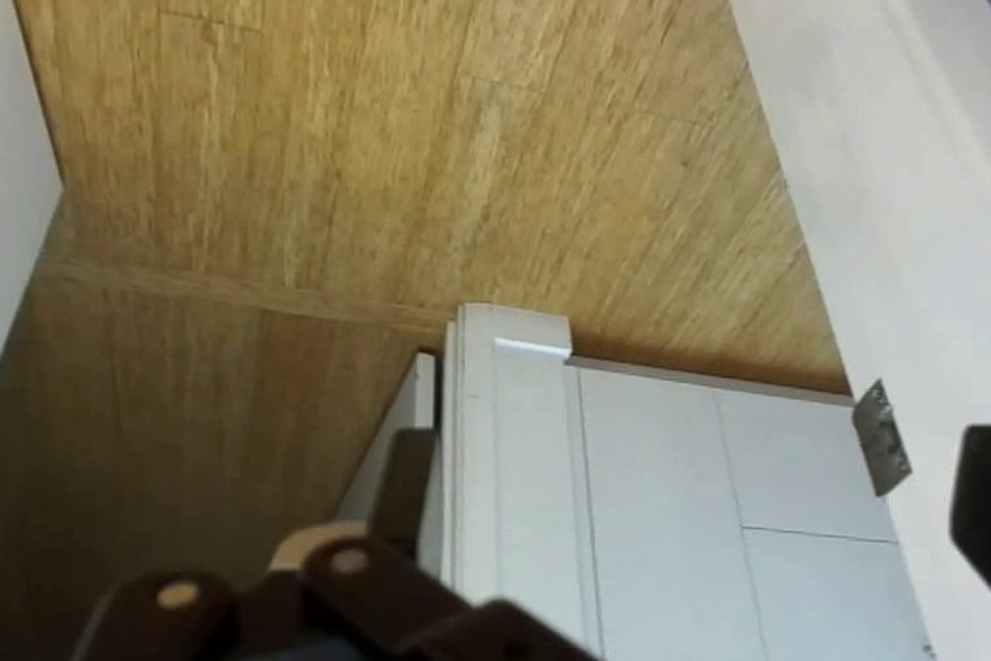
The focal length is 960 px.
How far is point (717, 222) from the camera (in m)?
1.823
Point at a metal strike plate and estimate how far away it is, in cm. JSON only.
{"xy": [880, 439], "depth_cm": 49.9}
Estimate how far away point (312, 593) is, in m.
0.111
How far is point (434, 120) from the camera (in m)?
1.612
